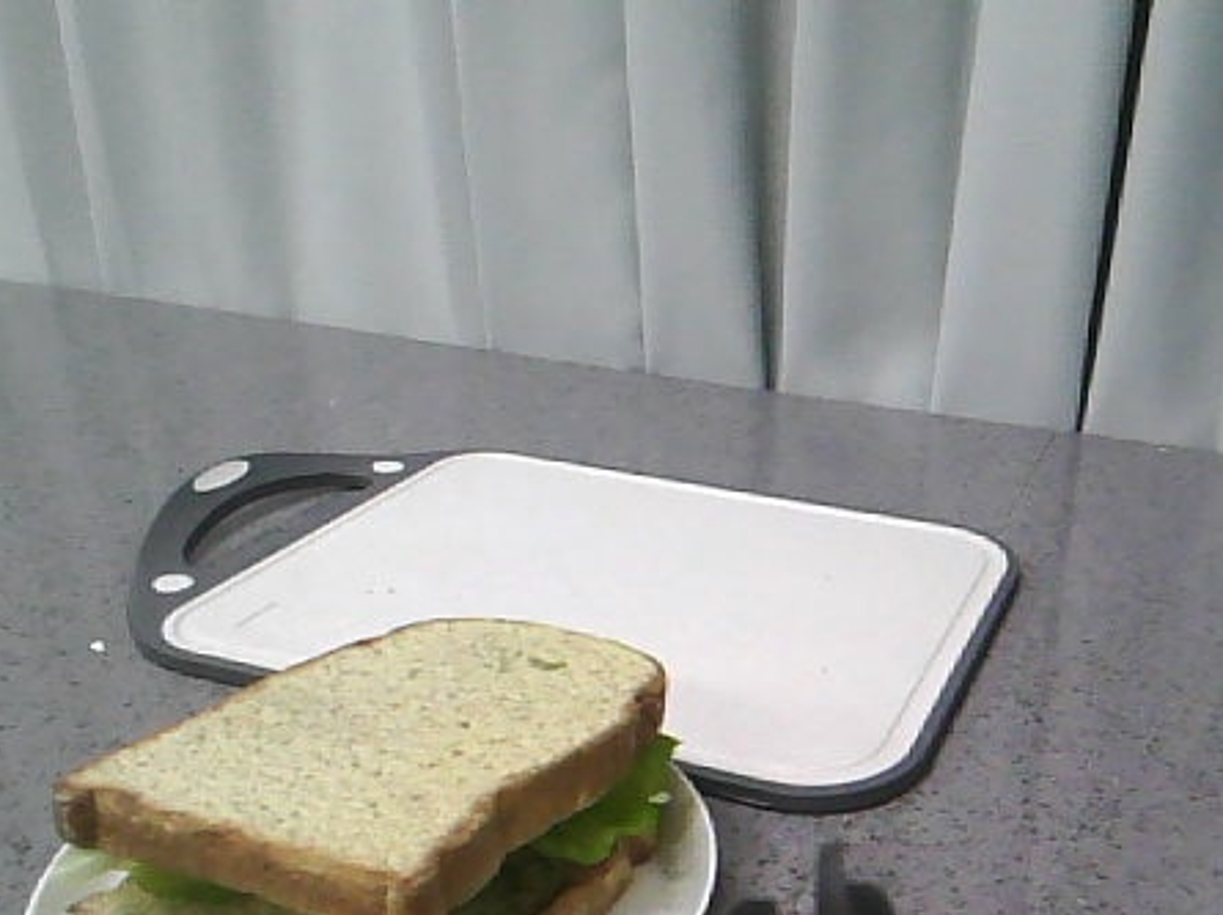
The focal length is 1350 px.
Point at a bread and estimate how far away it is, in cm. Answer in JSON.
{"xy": [361, 784], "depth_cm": 33.7}
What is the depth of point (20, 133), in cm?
96.3
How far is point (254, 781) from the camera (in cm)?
34.0
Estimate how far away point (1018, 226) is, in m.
0.760
